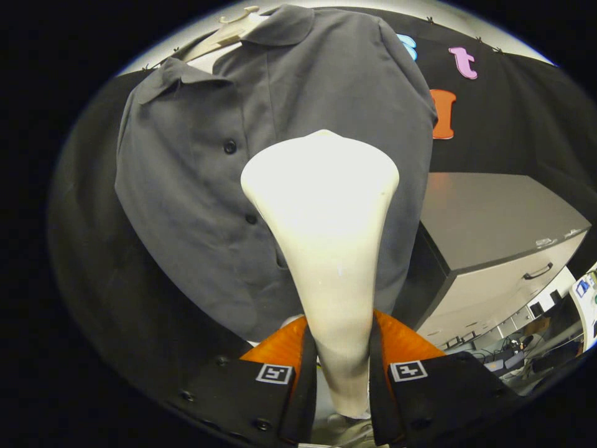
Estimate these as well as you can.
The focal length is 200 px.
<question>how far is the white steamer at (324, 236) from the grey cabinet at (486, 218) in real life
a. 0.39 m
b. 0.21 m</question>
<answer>a</answer>
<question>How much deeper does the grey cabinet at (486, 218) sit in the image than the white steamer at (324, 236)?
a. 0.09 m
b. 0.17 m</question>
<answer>b</answer>
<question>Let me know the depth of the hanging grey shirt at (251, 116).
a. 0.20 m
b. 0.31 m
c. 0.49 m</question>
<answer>a</answer>
